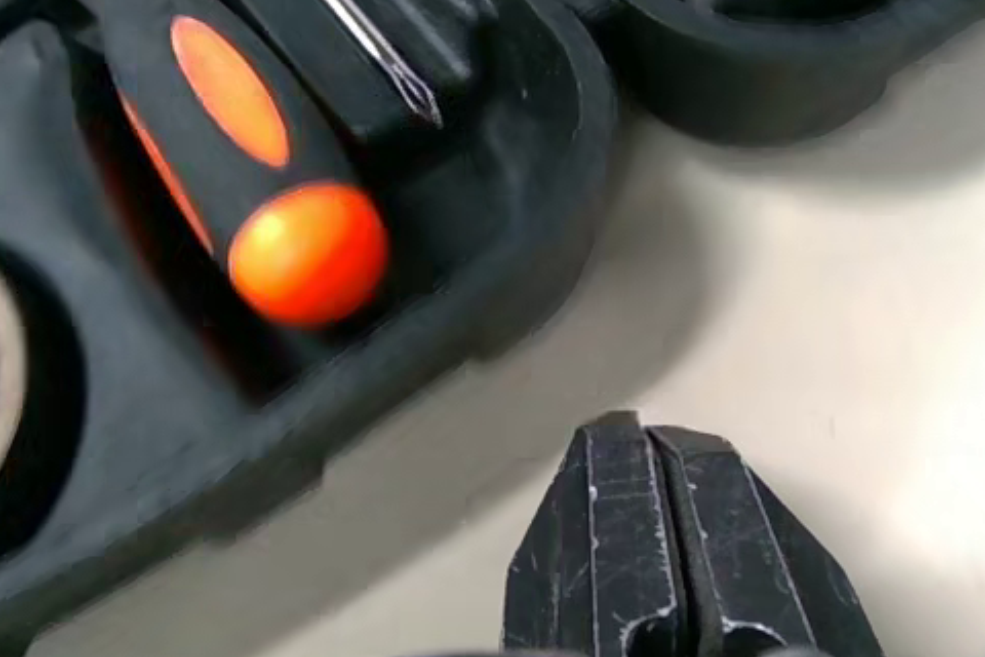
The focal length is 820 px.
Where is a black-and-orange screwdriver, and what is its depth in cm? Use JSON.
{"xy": [249, 157], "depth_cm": 10.9}
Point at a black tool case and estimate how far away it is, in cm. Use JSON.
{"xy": [189, 415], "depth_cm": 9.9}
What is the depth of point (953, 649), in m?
0.106
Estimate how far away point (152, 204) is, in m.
0.115
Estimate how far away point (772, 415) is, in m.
0.119
